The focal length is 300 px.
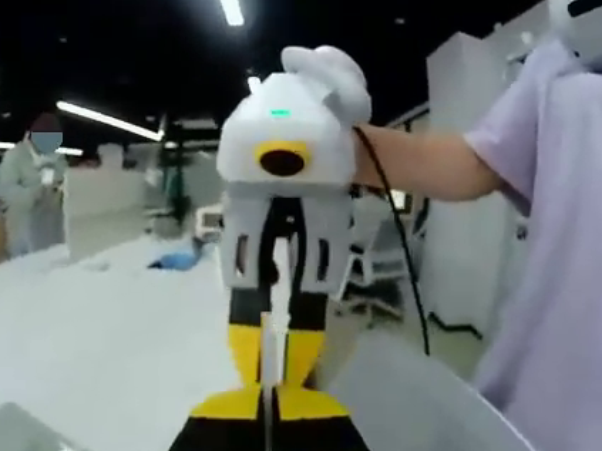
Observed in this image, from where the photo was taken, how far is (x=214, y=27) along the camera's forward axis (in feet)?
9.015

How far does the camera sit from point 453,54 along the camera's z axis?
219.6 cm

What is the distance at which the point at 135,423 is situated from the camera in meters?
0.277

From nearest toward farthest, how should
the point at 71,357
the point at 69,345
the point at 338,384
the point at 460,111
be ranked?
1. the point at 338,384
2. the point at 71,357
3. the point at 69,345
4. the point at 460,111

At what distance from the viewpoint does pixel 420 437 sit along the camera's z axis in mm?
194

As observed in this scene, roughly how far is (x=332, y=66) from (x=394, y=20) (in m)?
3.306

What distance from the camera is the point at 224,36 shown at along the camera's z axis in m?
2.944

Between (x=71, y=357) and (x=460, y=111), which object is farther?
(x=460, y=111)

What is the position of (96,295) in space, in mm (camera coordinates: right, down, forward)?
(-552, 180, 668)

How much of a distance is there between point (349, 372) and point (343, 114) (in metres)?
0.269

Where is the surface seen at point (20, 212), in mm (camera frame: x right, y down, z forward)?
(-1327, -106, 986)

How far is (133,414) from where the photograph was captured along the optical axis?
29.1 cm

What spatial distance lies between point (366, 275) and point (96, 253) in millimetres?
1844

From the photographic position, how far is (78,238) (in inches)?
37.32

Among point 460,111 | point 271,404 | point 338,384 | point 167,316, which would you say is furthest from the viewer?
point 460,111

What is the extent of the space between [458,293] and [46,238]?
287.8 cm

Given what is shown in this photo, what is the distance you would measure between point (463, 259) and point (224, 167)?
252.6 centimetres

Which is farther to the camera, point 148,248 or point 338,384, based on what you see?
point 148,248

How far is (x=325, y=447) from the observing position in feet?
0.209

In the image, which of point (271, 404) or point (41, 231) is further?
point (41, 231)

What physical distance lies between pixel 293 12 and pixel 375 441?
10.938 feet

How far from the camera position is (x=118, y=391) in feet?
1.077

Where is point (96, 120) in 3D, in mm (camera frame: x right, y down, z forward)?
(-3502, -1979, 4211)
